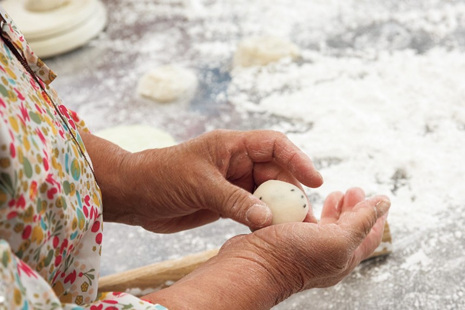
> Along the viewing direction, how far away is the point at (200, 161)? Reply in plain English.
The camera sees the point at (200, 161) at a depth of 656 mm.
> What's the distance between the wooden rolling pin at (182, 268) and the flattened dough disc at (137, 137)? Reply in plain English.
The segment joining the wooden rolling pin at (182, 268) and the flattened dough disc at (137, 137) has a length of 257 mm.
> how far is the point at (112, 242) from the point at (5, 147) in real life
Reply in plain English.
As the crow flies, the point at (5, 147) to the point at (112, 242) is 358 mm.
> Determine whether the flattened dough disc at (137, 137) or the wooden rolling pin is closer to the camera. Reply in plain English.
Of the flattened dough disc at (137, 137) and the wooden rolling pin, the camera is closer to the wooden rolling pin.
> From the camera, how far is the point at (5, 147)? Reply in plain English.
The point at (5, 147) lies at roughly 492 mm from the camera.
